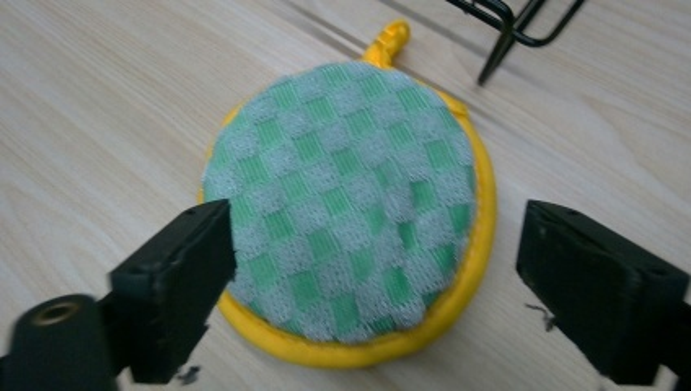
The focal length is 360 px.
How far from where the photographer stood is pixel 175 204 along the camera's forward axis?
6.36 inches

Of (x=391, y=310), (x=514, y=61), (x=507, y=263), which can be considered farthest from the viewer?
(x=514, y=61)

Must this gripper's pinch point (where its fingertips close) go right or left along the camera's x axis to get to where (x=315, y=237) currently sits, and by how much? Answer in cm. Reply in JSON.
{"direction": "left", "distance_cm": 1.9}

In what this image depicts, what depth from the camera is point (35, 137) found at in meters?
0.177

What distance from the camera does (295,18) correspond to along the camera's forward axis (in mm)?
186

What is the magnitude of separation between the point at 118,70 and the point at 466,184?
18.4cm

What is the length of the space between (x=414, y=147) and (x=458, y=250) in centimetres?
3.9

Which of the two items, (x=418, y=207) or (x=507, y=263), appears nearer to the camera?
(x=418, y=207)

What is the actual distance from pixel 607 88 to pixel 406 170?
0.114 metres

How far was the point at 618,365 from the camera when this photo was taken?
63mm

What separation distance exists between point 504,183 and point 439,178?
0.047 metres

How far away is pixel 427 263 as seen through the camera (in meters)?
0.116

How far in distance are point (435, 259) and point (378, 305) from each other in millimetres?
24

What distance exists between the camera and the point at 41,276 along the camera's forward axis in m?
0.156

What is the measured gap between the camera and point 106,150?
0.172m

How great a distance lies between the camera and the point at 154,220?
160mm

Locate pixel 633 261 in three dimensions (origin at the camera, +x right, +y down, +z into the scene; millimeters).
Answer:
(51, 12, 62)

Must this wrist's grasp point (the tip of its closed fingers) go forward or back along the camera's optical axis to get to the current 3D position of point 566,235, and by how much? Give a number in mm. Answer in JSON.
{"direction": "back", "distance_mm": 38}

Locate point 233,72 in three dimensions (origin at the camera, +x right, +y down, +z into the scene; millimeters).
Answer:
(-56, -62, 179)

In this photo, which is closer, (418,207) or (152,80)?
(418,207)

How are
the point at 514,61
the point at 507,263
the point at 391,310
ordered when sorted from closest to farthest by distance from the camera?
the point at 391,310 → the point at 507,263 → the point at 514,61

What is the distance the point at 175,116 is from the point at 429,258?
0.457ft

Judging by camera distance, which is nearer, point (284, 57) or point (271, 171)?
point (271, 171)

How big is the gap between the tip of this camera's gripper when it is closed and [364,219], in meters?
0.008

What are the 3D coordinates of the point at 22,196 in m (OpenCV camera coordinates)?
(-0.154, 0.001, 0.168)

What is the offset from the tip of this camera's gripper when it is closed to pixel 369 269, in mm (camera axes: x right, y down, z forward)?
(-1, 18, 3)

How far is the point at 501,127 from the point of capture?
0.526 feet
